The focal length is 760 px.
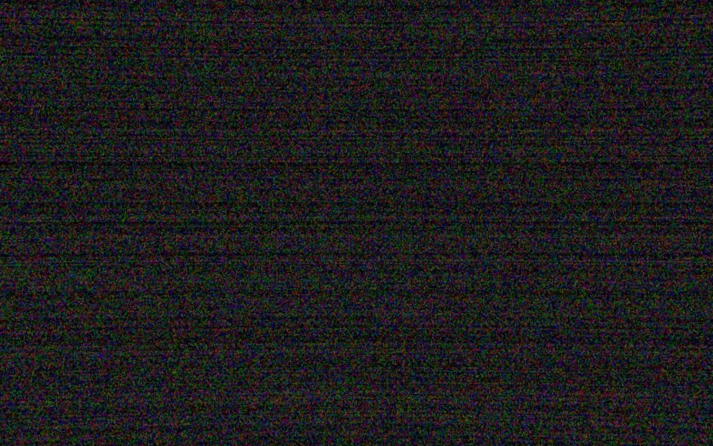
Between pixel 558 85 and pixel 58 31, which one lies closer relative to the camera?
pixel 558 85

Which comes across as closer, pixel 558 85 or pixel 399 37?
pixel 558 85

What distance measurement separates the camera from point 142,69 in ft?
89.3

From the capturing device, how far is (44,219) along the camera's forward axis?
52.7 feet

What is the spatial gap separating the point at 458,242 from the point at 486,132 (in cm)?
638

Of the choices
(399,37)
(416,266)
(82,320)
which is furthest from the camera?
(399,37)

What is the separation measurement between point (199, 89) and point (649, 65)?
651 inches

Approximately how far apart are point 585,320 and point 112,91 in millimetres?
24591

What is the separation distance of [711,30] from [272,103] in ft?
38.4

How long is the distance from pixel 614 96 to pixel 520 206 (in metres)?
5.58

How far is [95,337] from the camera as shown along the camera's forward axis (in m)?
8.52

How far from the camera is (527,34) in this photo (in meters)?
21.3

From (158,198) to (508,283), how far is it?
7.72 metres

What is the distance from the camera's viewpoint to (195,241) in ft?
41.2

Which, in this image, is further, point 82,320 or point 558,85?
point 558,85

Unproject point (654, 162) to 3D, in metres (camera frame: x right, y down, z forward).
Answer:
(4.20, -0.81, 10.52)

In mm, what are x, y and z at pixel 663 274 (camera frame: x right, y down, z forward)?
(3540, 566, 8647)

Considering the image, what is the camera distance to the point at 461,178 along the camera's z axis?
12308 mm

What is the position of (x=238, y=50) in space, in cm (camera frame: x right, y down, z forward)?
(-408, -574, 2610)

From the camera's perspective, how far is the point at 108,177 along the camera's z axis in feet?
56.4

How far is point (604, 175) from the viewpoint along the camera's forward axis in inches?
404

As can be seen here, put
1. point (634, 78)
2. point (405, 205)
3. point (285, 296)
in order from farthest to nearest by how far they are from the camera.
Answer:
point (634, 78)
point (405, 205)
point (285, 296)

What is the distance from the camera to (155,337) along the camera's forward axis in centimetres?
813
